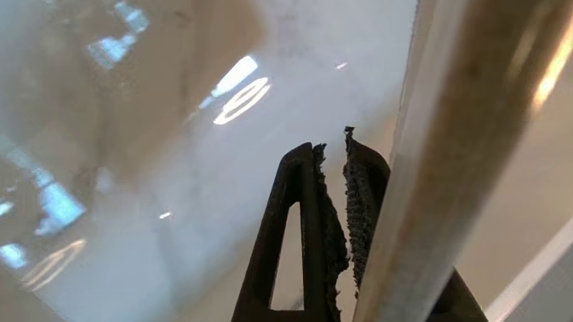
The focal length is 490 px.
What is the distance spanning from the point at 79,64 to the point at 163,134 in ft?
0.229

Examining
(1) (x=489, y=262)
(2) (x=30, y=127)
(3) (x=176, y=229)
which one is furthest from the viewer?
(3) (x=176, y=229)

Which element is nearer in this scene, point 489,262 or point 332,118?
point 489,262

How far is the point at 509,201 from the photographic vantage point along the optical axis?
255mm

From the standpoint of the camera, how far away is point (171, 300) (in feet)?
1.185

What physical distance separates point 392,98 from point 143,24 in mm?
199

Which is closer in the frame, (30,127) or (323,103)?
(30,127)

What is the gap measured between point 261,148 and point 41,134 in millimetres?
150

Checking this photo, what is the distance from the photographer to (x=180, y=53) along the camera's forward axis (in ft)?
1.129

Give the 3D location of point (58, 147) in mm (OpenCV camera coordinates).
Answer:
(-151, -8, 326)

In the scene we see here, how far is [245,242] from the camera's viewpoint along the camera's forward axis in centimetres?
37.4

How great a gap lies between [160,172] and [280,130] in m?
0.094

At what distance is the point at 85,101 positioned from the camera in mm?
328

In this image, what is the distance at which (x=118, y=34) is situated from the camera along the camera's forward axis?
329 millimetres

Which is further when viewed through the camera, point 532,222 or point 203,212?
point 203,212

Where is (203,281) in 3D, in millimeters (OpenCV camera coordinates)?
(-63, 91, 369)

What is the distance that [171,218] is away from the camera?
1.171 feet

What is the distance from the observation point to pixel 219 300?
352 mm

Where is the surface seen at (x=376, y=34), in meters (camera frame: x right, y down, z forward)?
(0.071, -0.099, 0.392)

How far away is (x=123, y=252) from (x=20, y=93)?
0.124m

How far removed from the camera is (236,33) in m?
0.355

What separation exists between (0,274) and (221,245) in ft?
0.479

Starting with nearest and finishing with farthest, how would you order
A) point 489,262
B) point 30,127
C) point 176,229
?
point 489,262 → point 30,127 → point 176,229
